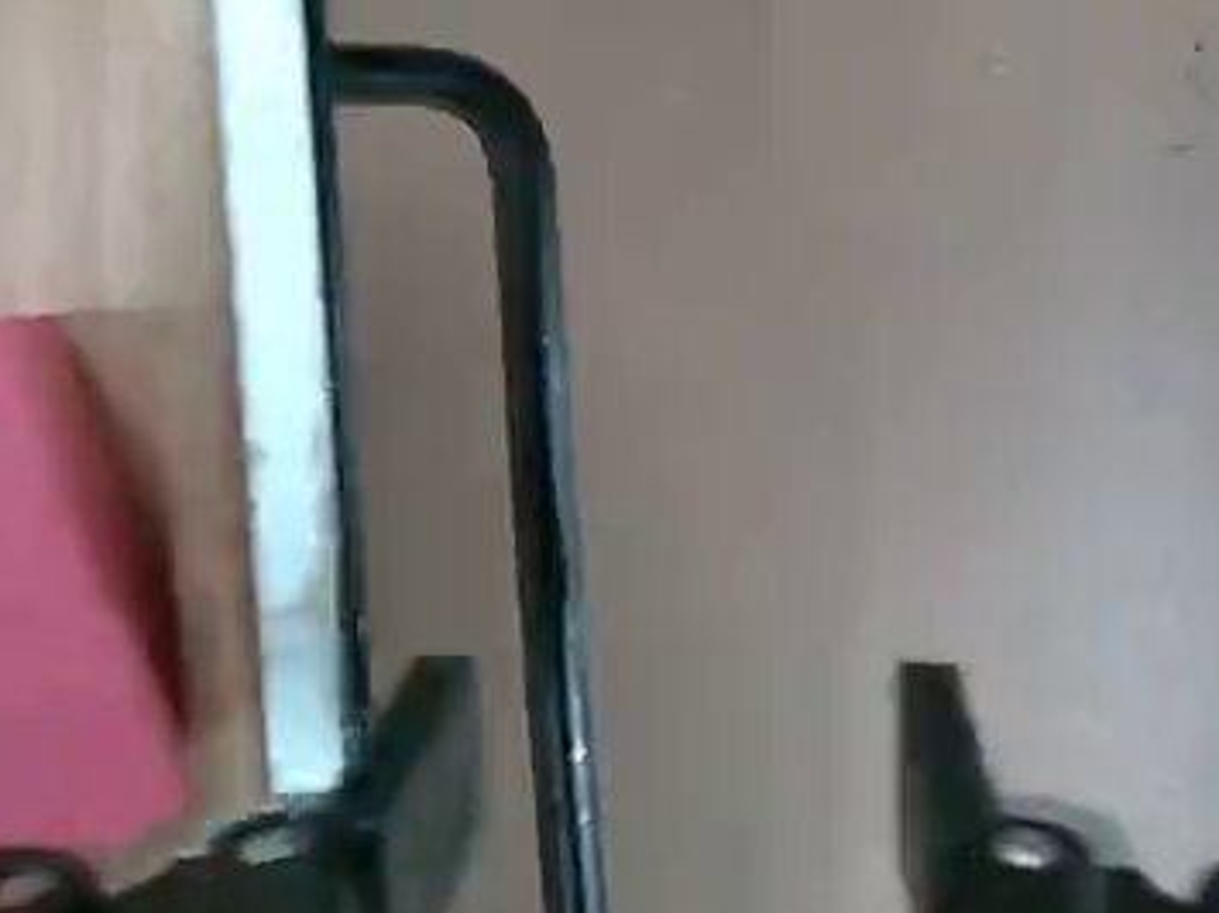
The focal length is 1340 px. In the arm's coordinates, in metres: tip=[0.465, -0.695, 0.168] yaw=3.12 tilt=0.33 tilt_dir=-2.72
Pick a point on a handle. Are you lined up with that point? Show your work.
Handle: pixel (540, 475)
Spot straight below the gripper: (528, 513)
Offset right in the image ≈ -0.011 m
Offset up in the image ≈ 0.024 m
Image right, in the arm's axes = (cos(yaw), sin(yaw)) = (cos(3.12), sin(3.12)) = (-1.000, 0.022)
Image up, in the arm's axes = (-sin(yaw), cos(yaw)) = (-0.022, -1.000)
Move = offset right * image right + offset up * image up = -0.011 * (-1.000, 0.022) + 0.024 * (-0.022, -1.000) = (0.010, -0.024) m
Goal = tip + move = (0.465, -0.695) + (0.010, -0.024) = (0.475, -0.719) m
Length of the move = sqrt(0.010^2 + (-0.024)^2) = 0.026 m
Lined up (within 0.02 m)? 0.026 >= 0.02, so no
